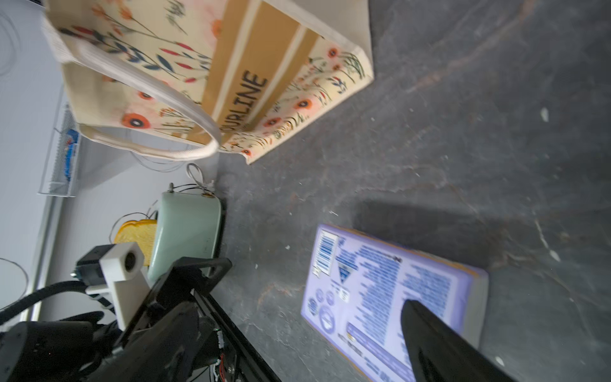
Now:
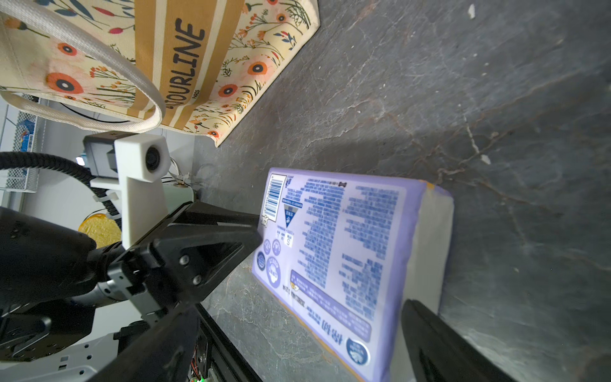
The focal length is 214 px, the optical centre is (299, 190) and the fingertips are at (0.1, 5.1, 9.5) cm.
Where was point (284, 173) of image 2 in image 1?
[336, 233]
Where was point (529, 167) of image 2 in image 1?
[600, 274]
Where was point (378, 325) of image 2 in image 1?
out of view
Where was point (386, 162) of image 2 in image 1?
[447, 231]
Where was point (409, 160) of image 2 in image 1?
[472, 235]
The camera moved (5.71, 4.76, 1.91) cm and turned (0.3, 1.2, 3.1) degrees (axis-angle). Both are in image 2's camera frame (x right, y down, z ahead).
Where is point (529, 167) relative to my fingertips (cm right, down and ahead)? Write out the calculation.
Same point in image 1: (600, 274)
Lens distortion: small, but non-square pixels can throw off triangulation
Depth ≈ 10.8 cm
Right of the camera = (x − centre x) × depth ÷ focal length = (529 − 299) × 10.8 ÷ 214 = 11.6 cm
Down from the camera = (y − centre y) × depth ÷ focal length = (167 − 190) × 10.8 ÷ 214 = -1.2 cm
Offset = (right, down, depth) − fingertips = (11.6, -1.2, 10.8) − (0.1, 5.1, 9.5) = (11.5, -6.3, 1.3) cm
If I closed now, would that point be between the fingertips? no
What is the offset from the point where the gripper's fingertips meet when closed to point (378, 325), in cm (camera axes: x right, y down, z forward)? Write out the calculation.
Same point in image 1: out of view, so can't triangulate
Depth ≈ 10.0 cm
Right of the camera ≈ 3.7 cm
Down from the camera ≈ 5.9 cm
Offset = (right, down, depth) − fingertips = (3.7, 5.9, 10.0) − (0.1, 5.1, 9.5) = (3.6, 0.8, 0.5) cm
If I closed now, would that point be between the fingertips? maybe
